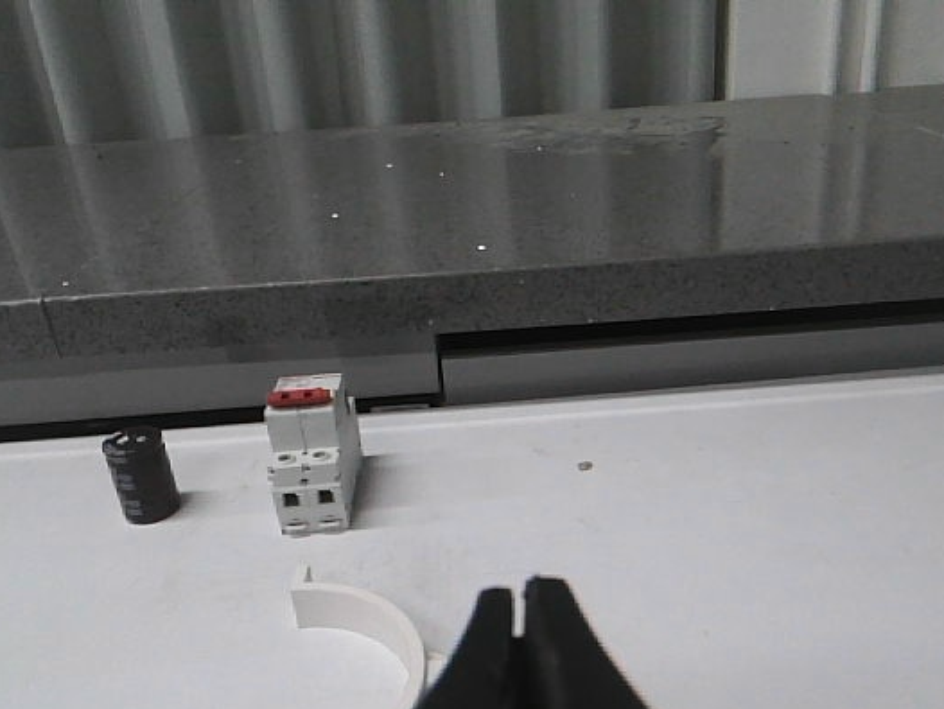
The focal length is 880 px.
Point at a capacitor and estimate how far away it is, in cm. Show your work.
Pixel: (137, 453)
Edge pixels: (127, 428), (158, 520)
Apparent size = √((158 - 127)² + (520 - 428)²) = 97 px
Real size ≈ 5.3 cm
Distance = focal length · real size / apparent size = 880 · 5.3 / 97 = 48.1 cm
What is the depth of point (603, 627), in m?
0.391
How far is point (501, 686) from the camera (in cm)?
8.8
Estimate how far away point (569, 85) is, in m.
1.046
